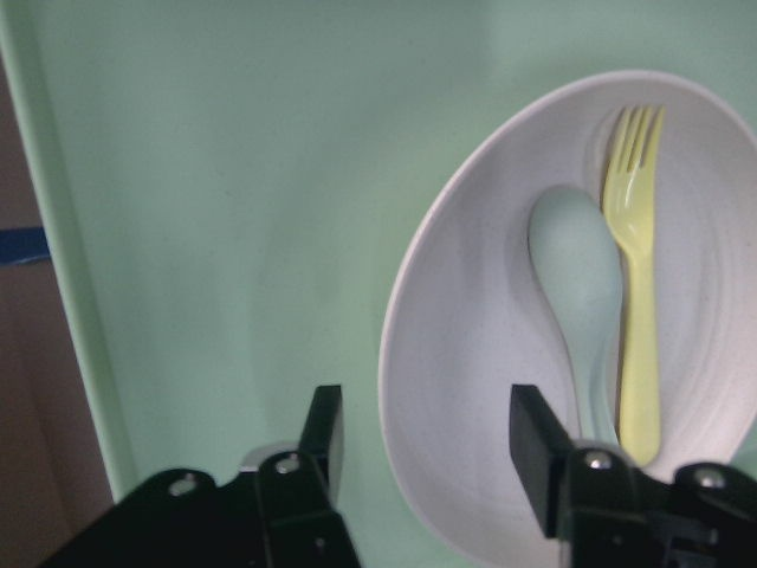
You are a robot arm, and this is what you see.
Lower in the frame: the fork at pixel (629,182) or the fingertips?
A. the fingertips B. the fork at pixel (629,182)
A
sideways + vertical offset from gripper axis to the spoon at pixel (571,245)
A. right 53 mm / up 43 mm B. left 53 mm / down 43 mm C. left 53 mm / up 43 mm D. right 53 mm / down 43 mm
A
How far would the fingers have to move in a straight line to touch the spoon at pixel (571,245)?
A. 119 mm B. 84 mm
B
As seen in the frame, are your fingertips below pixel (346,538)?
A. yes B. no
B
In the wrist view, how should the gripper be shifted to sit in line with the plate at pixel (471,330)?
right 18 mm / up 12 mm
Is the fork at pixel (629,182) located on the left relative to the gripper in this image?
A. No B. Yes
A
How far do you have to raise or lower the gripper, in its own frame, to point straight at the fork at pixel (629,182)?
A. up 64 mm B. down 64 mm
A
